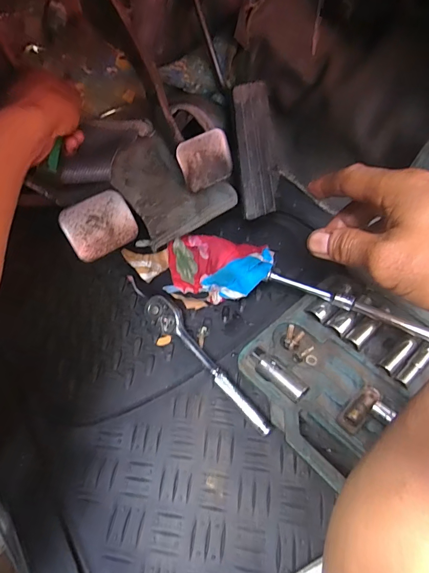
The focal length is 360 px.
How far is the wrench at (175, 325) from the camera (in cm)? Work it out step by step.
Edges: (149, 298), (268, 434)
Physical size across the view ≈ 19.0 cm
Apparent size = √((268 − 149)² + (434 − 298)²) = 181 px
Depth = focal length × physical size ÷ apparent size = 360 × 19.0 ÷ 181 = 37.8 cm
